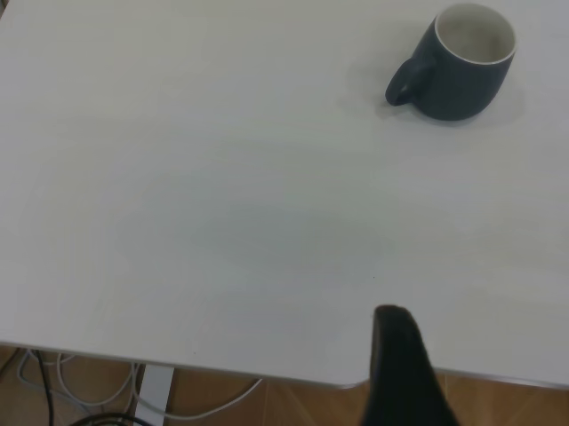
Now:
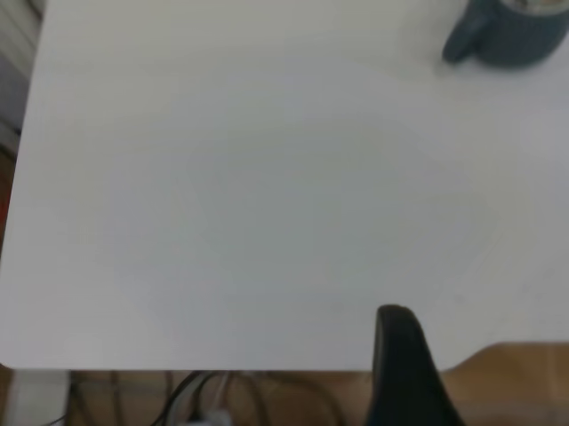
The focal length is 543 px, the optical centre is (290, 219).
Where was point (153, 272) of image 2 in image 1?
[68, 249]
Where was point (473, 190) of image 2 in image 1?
[397, 219]
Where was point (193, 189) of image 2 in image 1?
[127, 176]
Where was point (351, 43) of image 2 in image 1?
[303, 76]
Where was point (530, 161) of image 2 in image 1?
[450, 203]
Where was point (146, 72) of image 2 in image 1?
[102, 63]
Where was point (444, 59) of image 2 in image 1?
[384, 103]
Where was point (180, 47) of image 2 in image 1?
[141, 48]
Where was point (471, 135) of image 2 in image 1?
[401, 172]
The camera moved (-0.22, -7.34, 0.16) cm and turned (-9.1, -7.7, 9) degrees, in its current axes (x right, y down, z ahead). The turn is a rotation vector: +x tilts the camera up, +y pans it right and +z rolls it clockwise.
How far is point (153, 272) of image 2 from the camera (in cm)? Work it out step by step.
In image 1: (68, 249)
Lens distortion: small
Corrected for the turn = (68, 249) rotated by (9.1, 7.7, -9) degrees = (150, 191)
Shift in y = 191 − 272 = -81 px
Pixels from centre = 191 − 219 = -28 px
Depth = (focal length × move down − pixels from centre × move ahead) / shift = (543 × (-7.34) − (-28) × 0.16) / (-81) = (-3985.62 − (-4.48)) / (-81) = -3981.14 / (-81) = 49.1 cm
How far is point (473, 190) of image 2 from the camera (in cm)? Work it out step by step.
In image 1: (397, 219)
Lens distortion: small
Corrected for the turn = (397, 219) rotated by (9.1, 7.7, -9) degrees = (469, 107)
Shift in y = 107 − 190 = -83 px
Pixels from centre = 107 − 219 = -112 px
Depth = (focal length × move down − pixels from centre × move ahead) / shift = (543 × (-7.34) − (-112) × 0.16) / (-83) = (-3985.62 − (-17.92)) / (-83) = -3967.7 / (-83) = 47.8 cm
